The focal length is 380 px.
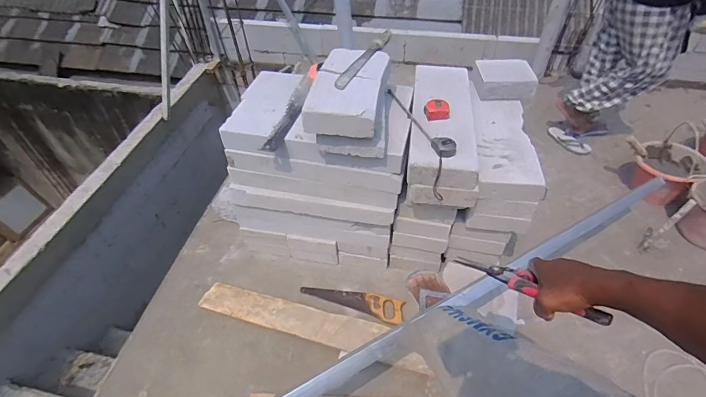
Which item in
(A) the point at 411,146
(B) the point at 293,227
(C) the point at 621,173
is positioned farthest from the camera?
(C) the point at 621,173

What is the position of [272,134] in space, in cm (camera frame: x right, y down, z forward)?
(-25.9, -20.8, 121.8)

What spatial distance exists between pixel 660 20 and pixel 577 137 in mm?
678

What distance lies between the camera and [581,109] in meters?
2.050

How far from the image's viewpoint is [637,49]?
1.767 m

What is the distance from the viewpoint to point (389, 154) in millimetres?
1158

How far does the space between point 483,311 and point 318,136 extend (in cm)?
83.7

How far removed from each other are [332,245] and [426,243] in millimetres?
369

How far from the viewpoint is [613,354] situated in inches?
51.02

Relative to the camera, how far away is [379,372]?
4.117 feet

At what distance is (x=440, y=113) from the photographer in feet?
4.122

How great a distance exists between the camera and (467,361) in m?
0.551

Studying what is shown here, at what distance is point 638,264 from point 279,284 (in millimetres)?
1529

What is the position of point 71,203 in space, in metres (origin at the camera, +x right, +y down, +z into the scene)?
(-1.571, 0.025, 2.105)

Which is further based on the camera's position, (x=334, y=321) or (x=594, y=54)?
(x=594, y=54)

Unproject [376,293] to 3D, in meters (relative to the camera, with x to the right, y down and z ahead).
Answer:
(0.093, 0.378, 1.500)

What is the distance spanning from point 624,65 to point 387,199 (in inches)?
59.55

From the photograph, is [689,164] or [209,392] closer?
[209,392]

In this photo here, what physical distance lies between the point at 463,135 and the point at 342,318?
29.58 inches

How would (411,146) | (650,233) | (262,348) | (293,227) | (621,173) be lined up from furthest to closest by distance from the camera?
(621,173), (650,233), (293,227), (262,348), (411,146)

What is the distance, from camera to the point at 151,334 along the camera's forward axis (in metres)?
1.415

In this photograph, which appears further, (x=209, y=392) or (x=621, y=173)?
(x=621, y=173)

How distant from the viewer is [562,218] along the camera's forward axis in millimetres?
1864
